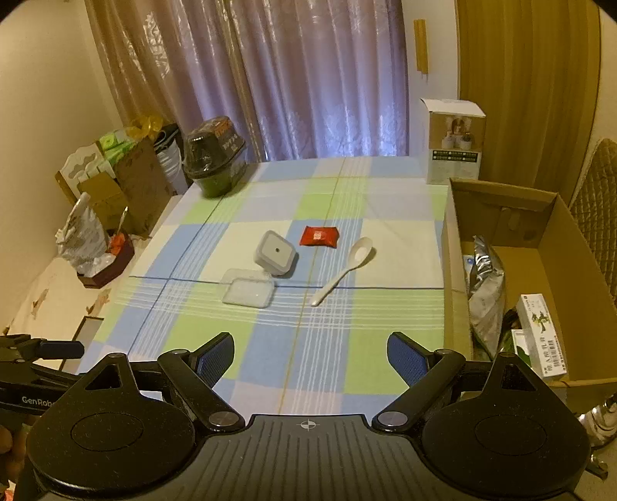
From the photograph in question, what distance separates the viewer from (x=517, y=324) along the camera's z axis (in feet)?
1.059

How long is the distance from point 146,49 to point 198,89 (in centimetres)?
49.4

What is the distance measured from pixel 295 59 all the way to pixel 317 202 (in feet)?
3.708

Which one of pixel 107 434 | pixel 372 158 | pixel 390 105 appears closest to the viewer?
pixel 107 434

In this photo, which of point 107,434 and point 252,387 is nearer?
point 107,434

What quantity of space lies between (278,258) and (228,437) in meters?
0.437

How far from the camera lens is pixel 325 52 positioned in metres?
1.191

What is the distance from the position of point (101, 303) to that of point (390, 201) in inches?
42.44

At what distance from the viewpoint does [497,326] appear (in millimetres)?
296

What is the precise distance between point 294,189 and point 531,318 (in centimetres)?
56.9

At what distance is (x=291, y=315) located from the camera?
17.31 inches

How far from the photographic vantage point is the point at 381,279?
1.502ft

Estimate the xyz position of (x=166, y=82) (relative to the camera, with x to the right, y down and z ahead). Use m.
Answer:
(-0.843, -1.112, 1.329)

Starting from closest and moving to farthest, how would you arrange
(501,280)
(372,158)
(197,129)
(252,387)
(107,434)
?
(107,434), (501,280), (252,387), (197,129), (372,158)

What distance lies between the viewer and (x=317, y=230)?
0.540 metres

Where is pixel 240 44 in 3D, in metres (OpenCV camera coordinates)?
(-0.347, -1.163, 1.154)

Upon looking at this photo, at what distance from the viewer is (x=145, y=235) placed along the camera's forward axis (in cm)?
123.9

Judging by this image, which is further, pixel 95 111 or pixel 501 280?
pixel 95 111

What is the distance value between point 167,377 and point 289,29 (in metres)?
1.629

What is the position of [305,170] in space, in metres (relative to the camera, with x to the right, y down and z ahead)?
(-0.002, -0.258, 0.745)

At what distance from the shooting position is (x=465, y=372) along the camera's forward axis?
0.262 ft

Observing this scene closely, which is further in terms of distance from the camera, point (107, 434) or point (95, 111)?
point (95, 111)

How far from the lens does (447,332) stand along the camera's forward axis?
339mm
